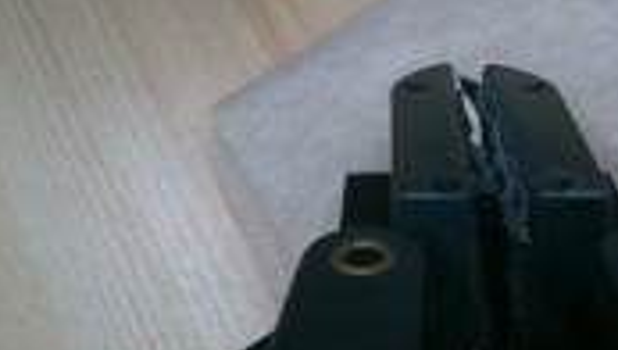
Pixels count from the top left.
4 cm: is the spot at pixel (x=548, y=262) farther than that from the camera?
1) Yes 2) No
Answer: 1)
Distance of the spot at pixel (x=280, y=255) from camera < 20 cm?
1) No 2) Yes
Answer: 2)
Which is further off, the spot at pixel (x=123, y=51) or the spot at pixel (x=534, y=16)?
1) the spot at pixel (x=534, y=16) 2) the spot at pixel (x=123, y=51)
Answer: 2)
